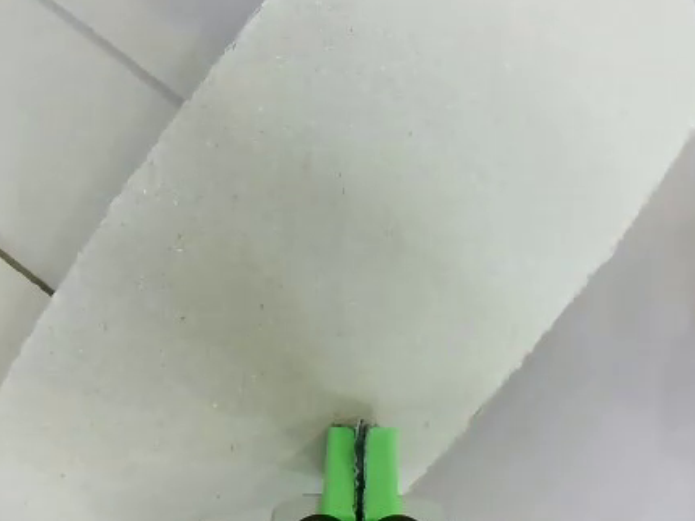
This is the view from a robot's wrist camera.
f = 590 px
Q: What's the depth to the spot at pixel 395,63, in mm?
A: I'd say 125 mm.
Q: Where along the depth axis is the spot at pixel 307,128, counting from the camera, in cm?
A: Its depth is about 12.4 cm.
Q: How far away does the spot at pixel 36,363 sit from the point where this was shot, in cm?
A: Its depth is about 12.2 cm.
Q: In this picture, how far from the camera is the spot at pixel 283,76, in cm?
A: About 12.0 cm from the camera.
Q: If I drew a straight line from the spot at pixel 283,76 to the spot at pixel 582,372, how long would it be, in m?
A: 0.206 m or so.
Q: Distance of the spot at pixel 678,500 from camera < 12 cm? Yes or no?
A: No.
